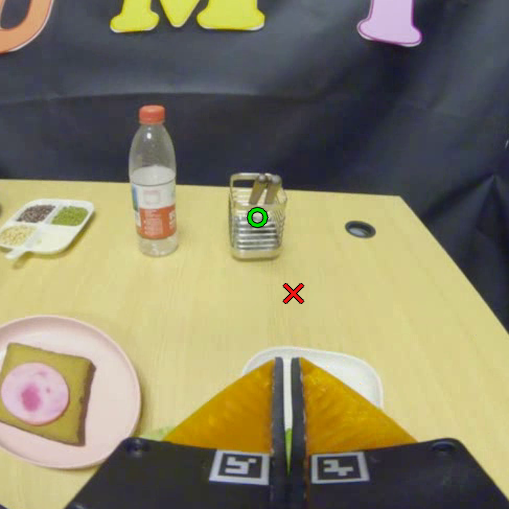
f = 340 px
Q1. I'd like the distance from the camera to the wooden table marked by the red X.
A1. 434 millimetres

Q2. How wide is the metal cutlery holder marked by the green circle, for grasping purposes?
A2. 78 millimetres

